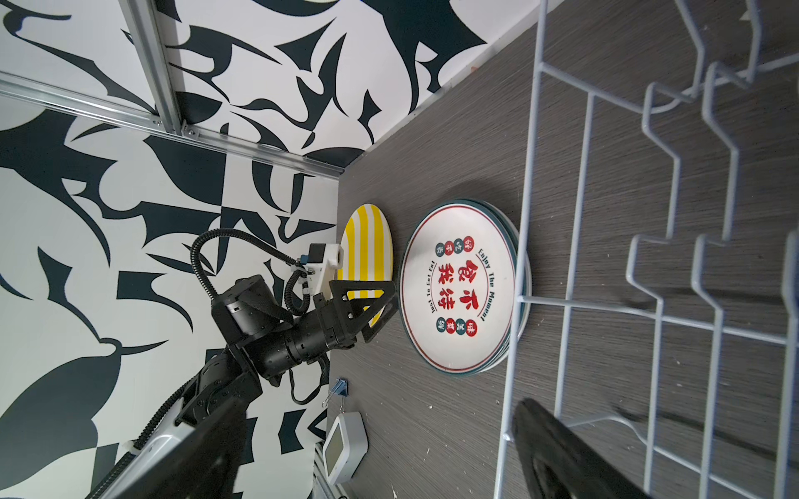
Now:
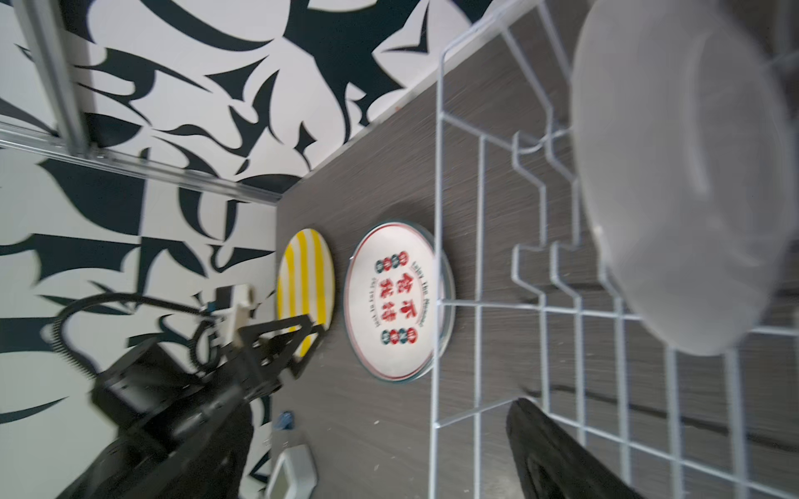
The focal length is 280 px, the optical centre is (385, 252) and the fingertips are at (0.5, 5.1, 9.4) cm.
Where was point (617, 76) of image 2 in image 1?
out of view
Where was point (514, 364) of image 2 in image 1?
[605, 376]
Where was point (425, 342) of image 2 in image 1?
[488, 337]
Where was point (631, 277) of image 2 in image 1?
out of view
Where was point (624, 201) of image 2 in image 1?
out of view
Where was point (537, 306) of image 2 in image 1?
[649, 313]
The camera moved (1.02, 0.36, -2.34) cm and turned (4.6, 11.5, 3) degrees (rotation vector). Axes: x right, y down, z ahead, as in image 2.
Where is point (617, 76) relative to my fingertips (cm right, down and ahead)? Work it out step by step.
Match in image 1: out of view, so can't triangulate
Depth ≈ 10.7 cm
Right of the camera ≈ 8.9 cm
Down from the camera ≈ -6.3 cm
Offset = (right, down, depth) − fingertips = (8.9, -6.3, 10.7) − (0.5, 5.1, 9.4) = (8.4, -11.4, 1.3) cm
Would closing now pinch that exact spot? no
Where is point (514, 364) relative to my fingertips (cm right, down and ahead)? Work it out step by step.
Match in image 1: (605, 376)
Lens distortion: small
With the camera's turn undone = (605, 376) rotated by (-4.6, -11.5, -3) degrees = (537, 377)
Parallax in x = 537 − 514 = 23 px
Pixels from centre = 537 − 385 = 152 px
Depth = (focal length × move right − pixels from centre × move ahead) ÷ parallax = (280 × 1.02 − 152 × (-2.34)) ÷ 23 = (285.6 − (-355.68)) ÷ 23 = 641.28 ÷ 23 = 27.9 cm
Right of the camera ≈ 13.0 cm
Down from the camera ≈ 10.4 cm
Offset = (right, down, depth) − fingertips = (13.0, 10.4, 27.9) − (0.5, 5.1, 9.4) = (12.5, 5.3, 18.5) cm
Would closing now pinch that exact spot? no
